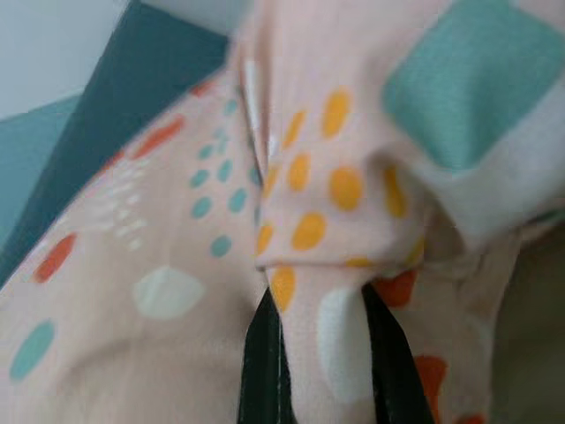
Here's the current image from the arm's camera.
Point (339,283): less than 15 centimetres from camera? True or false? true
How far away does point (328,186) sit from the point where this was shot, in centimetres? The depth is 6.9 centimetres.
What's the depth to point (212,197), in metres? 0.127 metres, roughly.
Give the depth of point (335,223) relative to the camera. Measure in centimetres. Around 6.8 centimetres.
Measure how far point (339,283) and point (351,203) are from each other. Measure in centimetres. Somewhere around 1.6 centimetres.
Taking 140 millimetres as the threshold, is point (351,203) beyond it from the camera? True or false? false
